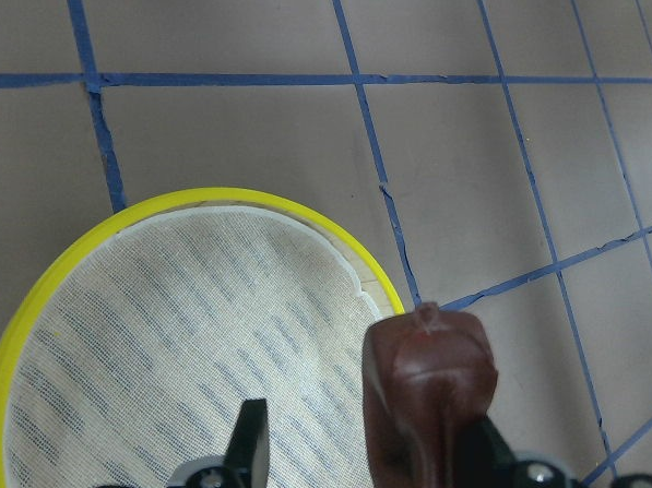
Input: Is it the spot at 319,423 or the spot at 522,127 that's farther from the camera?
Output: spot at 522,127
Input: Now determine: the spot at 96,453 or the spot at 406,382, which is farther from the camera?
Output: spot at 96,453
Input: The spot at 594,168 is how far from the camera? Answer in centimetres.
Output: 70.6
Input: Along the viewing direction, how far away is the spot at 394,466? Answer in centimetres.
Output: 16.1
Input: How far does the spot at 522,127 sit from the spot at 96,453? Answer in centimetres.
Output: 57.7
